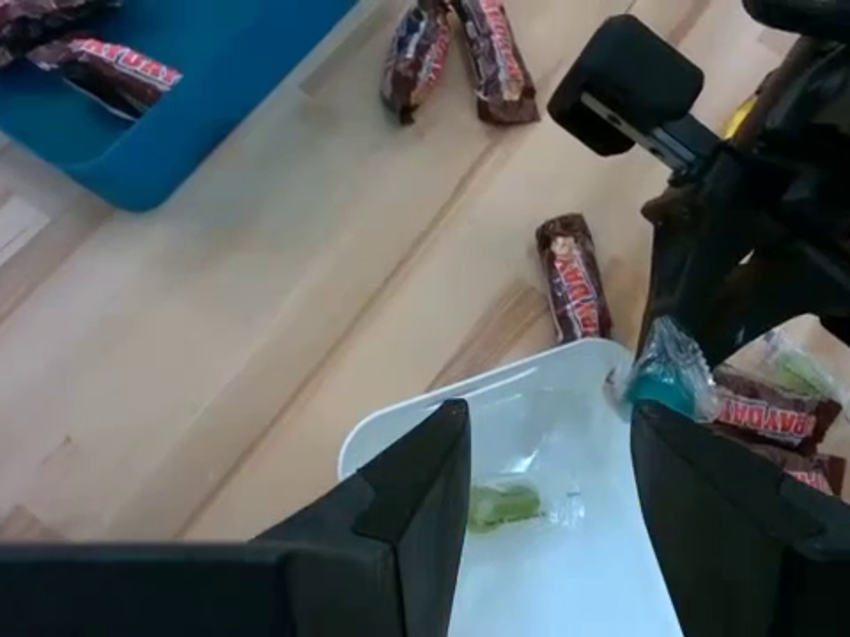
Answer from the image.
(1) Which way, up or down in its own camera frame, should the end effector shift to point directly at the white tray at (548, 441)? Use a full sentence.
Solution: To point straight at the white tray at (548, 441), the robot's hand shifts in its camera picture down.
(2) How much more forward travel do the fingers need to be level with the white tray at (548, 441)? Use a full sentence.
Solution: Along the tool axis, the white tray at (548, 441) sits beyond the tool tip by 17.8 centimeters.
